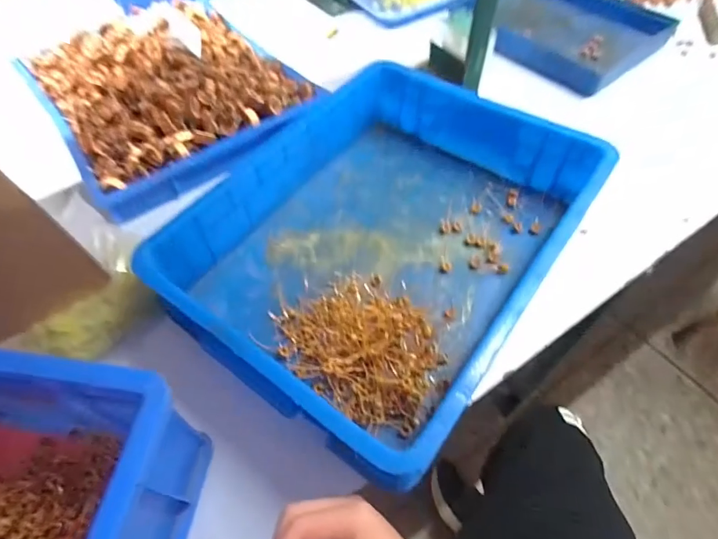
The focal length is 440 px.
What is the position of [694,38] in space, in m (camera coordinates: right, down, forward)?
(0.563, -0.387, 0.769)

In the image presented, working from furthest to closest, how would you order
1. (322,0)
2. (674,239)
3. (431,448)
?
(322,0) → (674,239) → (431,448)

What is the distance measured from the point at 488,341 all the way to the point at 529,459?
28.0 centimetres

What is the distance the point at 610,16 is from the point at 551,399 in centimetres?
86.1

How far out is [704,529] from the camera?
946 millimetres

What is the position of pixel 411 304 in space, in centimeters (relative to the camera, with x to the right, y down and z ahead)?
(5.6, 3.9, 46.8)

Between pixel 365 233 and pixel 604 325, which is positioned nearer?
pixel 365 233

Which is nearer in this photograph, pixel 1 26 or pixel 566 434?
pixel 566 434

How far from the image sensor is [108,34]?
0.659m

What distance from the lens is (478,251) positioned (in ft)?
1.662

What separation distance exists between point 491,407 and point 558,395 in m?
0.253

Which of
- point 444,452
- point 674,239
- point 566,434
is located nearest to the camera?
point 674,239

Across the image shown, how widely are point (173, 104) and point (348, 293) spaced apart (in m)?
0.346

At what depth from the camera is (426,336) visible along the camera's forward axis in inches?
16.76

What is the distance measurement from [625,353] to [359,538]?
1156 mm

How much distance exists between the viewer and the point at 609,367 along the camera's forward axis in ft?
3.832

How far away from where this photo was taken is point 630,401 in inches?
43.48

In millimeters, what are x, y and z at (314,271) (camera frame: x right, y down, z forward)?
(-50, 3, 490)

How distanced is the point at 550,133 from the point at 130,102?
0.533 metres

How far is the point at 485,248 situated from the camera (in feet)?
1.664

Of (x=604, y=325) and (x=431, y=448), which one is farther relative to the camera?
(x=604, y=325)

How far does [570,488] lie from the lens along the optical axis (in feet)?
1.845

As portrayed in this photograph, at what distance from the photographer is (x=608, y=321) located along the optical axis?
48.50 inches
